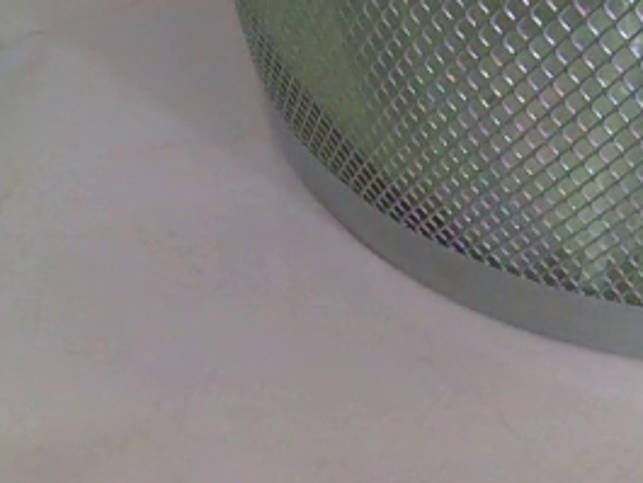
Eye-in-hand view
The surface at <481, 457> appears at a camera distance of 6.7 in.
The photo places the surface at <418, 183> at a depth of 6.6 in.
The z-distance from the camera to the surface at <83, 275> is 8.2 in.
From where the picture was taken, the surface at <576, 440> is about 6.7 in away.
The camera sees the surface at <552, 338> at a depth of 7.2 in.
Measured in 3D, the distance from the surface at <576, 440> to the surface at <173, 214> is 4.0 in.
